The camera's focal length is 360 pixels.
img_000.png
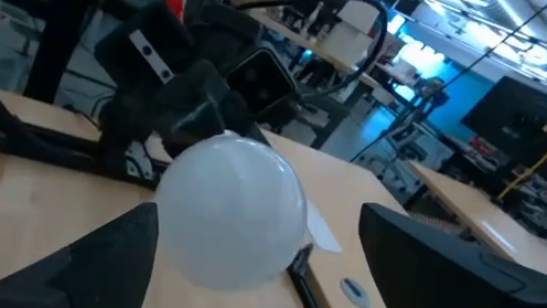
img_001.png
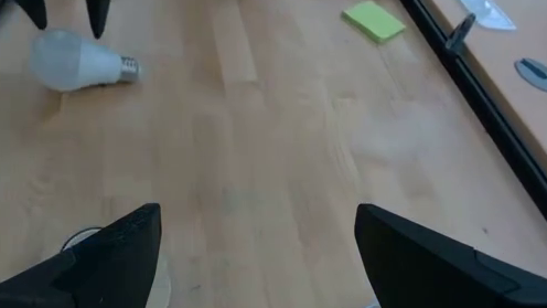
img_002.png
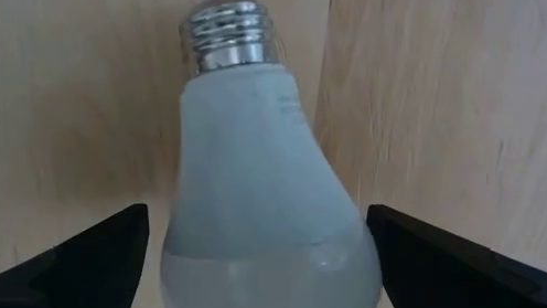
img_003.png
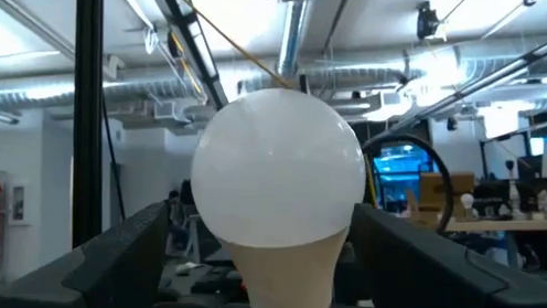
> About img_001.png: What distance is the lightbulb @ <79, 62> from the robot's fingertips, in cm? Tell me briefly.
Distance from the fingertips to the lightbulb @ <79, 62>: 27.3 cm.
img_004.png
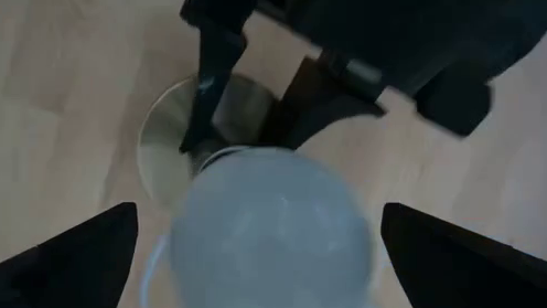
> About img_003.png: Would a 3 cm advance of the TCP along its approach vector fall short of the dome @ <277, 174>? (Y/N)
N
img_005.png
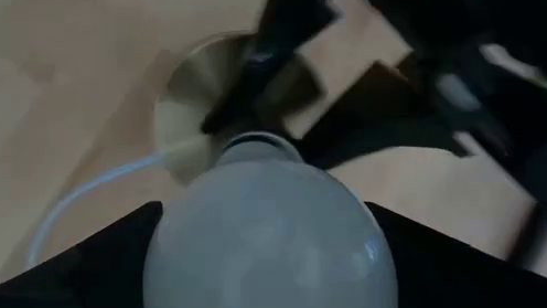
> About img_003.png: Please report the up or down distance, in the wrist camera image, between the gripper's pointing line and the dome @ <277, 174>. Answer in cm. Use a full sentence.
The vertical component of the dome @ <277, 174>'s offset from the gripper axis, in the wrist image, is 0.7 cm up.
